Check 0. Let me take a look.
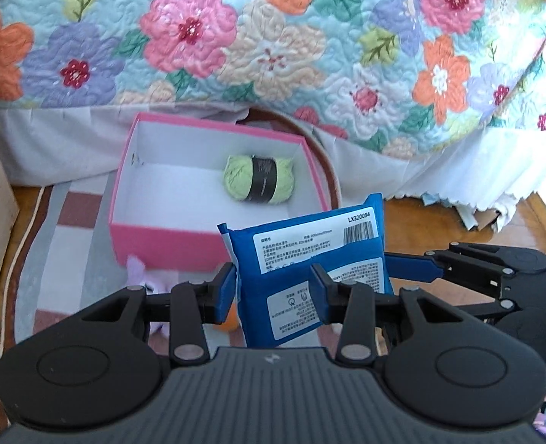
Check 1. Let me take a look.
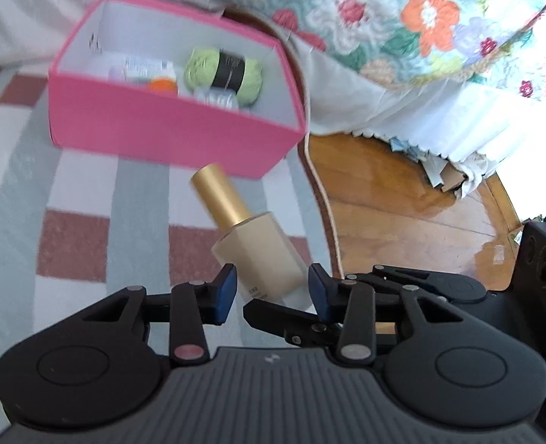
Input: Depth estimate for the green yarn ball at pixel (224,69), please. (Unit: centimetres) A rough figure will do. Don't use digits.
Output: thirty-five centimetres
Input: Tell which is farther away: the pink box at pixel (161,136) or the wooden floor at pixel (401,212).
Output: the wooden floor
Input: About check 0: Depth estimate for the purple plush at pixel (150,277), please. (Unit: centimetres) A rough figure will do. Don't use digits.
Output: thirty-two centimetres
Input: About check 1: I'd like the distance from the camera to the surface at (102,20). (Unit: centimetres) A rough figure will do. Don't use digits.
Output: twenty-seven centimetres
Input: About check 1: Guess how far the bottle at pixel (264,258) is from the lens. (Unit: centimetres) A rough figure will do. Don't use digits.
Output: sixteen centimetres
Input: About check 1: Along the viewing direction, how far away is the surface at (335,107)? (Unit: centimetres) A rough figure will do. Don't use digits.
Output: forty-eight centimetres
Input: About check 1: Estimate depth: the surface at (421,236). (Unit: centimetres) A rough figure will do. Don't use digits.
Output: sixty-one centimetres
